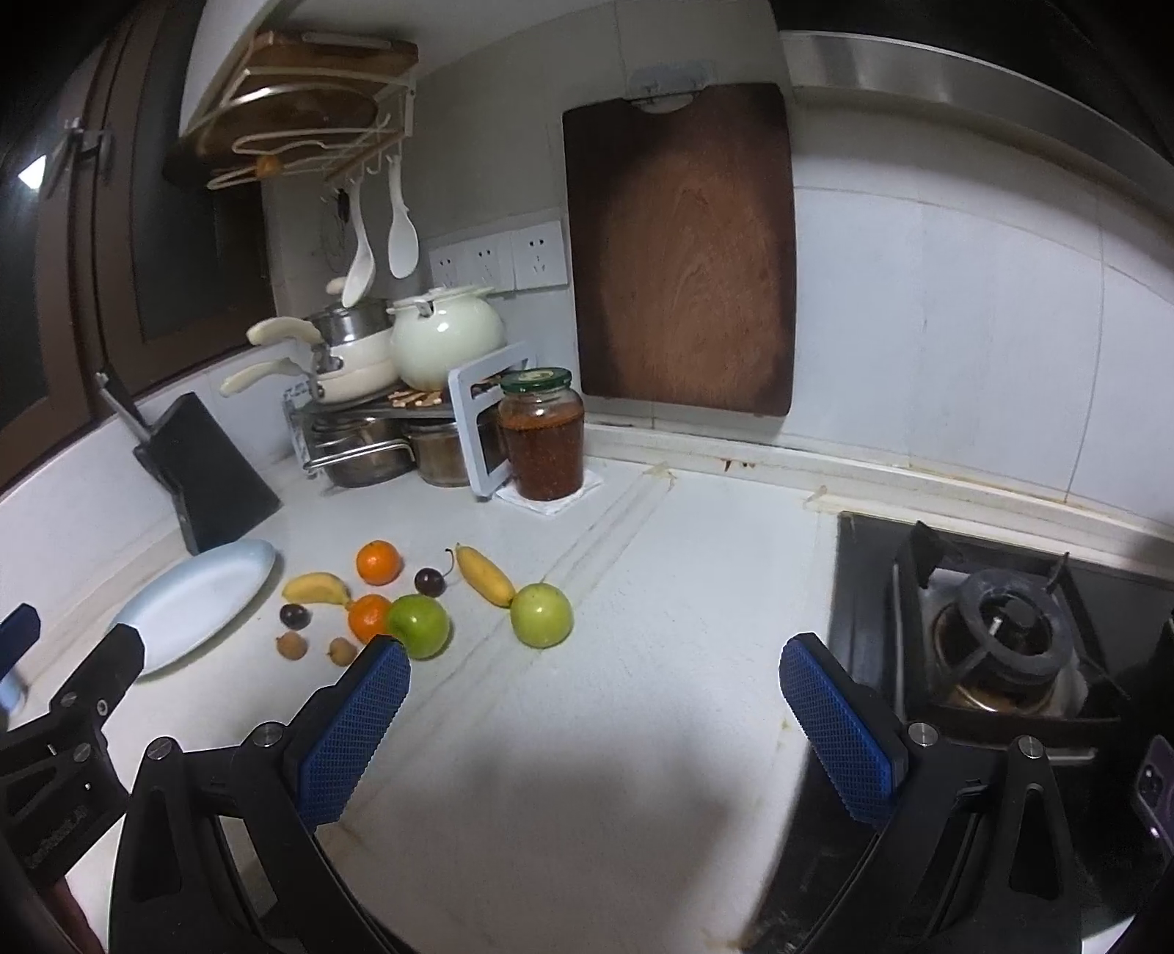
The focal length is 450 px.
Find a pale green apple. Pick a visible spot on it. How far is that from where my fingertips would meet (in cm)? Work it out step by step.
Where the fingertips would meet: pixel (597, 629), depth ≈ 12.9 cm
Pale green apple: pixel (542, 613), depth ≈ 32.7 cm
Forward = object depth - fingertip depth = 32.7 - 12.9 = 19.8 cm
Right of the fingertips ≈ -3.9 cm
Down from the fingertips ≈ 4.5 cm
Straight-line distance = √(forward² + right² + down²) = √(19.8² + (-3.9)² + 4.5²) = 20.7 cm
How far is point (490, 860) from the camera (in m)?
0.192
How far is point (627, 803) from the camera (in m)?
0.223
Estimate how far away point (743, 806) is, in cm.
21.0
